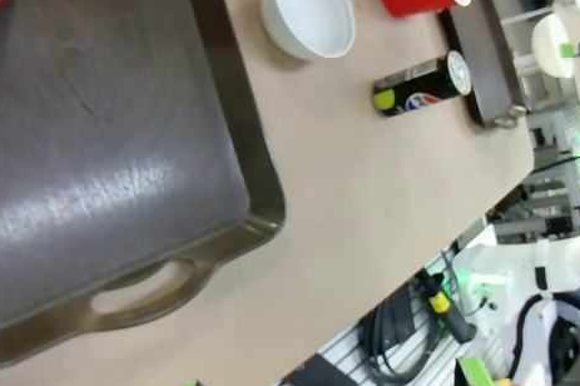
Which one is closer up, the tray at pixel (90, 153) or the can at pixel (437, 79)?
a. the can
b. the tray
b.
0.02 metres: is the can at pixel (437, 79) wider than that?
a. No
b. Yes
b.
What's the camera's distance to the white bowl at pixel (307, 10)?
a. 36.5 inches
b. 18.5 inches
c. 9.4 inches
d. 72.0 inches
b.
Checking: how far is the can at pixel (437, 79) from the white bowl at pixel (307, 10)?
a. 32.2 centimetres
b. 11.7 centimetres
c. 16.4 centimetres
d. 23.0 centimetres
c.
